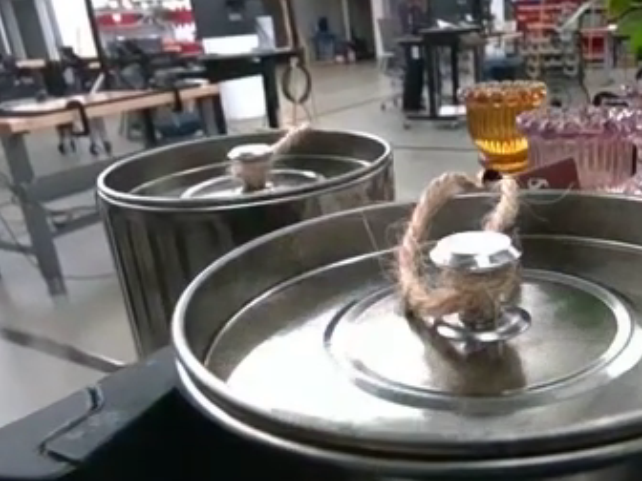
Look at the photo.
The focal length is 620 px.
Question: Figure out the depth difference between the spot at pixel column 337, row 159 and the closer silver lidded tin holder at column 492, row 346
Use cm.
Answer: The depth gap between the silver lidded tin holder at column 492, row 346 and the farther spot at pixel column 337, row 159 is 12 cm.

Question: What distance separates the spot at pixel column 411, row 115 from the camera, in cm?
Answer: The z-distance from the camera to the spot at pixel column 411, row 115 is 521 cm.

Question: What's the straight distance from the spot at pixel column 266, row 6 over to the silver lidded tin holder at column 492, row 346, in cm?
Answer: A straight line from the spot at pixel column 266, row 6 to the silver lidded tin holder at column 492, row 346 would be 504 cm long.

Question: What's nearer the camera in this picture, the spot at pixel column 228, row 178 or the spot at pixel column 209, row 92?
Answer: Measured from the camera, the closer of the spot at pixel column 228, row 178 and the spot at pixel column 209, row 92 is the spot at pixel column 228, row 178.

Question: I'd like the distance from the camera to the spot at pixel column 52, row 331. Use cm.
Answer: In camera coordinates, the spot at pixel column 52, row 331 has a depth of 296 cm.

Question: In the actual world, the spot at pixel column 337, row 159 is how far from the spot at pixel column 209, row 92, in cm?
Answer: The spot at pixel column 337, row 159 and the spot at pixel column 209, row 92 sit about 367 cm from each other.

Question: What is the depth value of the spot at pixel column 377, row 35, in cm?
Answer: The spot at pixel column 377, row 35 sits 527 cm from the camera.

